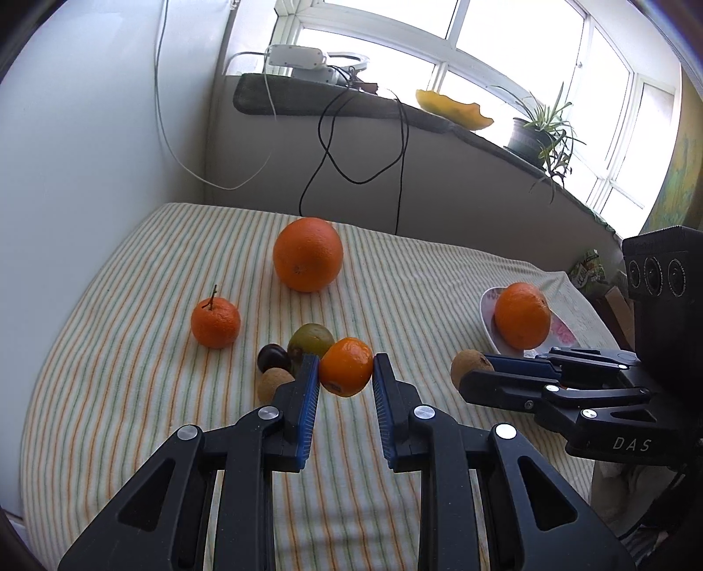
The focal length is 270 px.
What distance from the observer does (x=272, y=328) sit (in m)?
0.208

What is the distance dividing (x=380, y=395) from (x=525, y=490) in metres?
0.061

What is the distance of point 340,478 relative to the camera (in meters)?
0.132

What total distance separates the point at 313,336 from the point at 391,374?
0.086 metres

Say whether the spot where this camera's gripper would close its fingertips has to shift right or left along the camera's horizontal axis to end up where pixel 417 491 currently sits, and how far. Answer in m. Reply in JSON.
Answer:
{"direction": "right", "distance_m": 0.045}

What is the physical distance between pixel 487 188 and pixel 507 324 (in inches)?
17.48

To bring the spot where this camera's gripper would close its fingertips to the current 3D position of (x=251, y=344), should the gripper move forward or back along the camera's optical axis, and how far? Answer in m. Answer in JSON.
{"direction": "forward", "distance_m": 0.061}

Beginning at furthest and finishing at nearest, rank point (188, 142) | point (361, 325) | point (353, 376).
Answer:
point (188, 142)
point (361, 325)
point (353, 376)

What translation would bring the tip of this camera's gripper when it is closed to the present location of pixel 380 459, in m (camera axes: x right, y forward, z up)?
(0.022, 0.016, -0.070)

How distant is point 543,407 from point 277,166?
0.519 meters

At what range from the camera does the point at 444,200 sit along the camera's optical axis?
55.5cm

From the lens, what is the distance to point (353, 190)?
0.520 metres

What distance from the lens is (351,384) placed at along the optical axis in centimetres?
10.9

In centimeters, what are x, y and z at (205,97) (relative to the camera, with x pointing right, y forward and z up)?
(-24.8, 33.4, 34.3)

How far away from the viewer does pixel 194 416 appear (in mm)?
136

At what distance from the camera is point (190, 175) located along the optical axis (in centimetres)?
38.7

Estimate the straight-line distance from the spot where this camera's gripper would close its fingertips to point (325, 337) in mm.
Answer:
55

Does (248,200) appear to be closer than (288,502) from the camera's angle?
No

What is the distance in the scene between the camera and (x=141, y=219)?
0.262 metres

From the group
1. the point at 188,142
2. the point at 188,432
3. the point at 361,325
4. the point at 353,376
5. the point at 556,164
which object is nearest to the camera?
the point at 188,432

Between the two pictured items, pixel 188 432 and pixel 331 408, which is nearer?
pixel 188 432

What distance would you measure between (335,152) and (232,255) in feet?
1.028

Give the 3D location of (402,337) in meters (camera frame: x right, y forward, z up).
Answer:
(0.050, 0.236, -0.040)

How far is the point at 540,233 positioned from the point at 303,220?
2.423ft

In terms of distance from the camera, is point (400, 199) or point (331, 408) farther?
point (400, 199)

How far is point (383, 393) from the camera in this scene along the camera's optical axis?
0.091 meters

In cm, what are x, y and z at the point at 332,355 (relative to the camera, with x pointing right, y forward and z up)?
(-0.6, 11.5, -2.7)
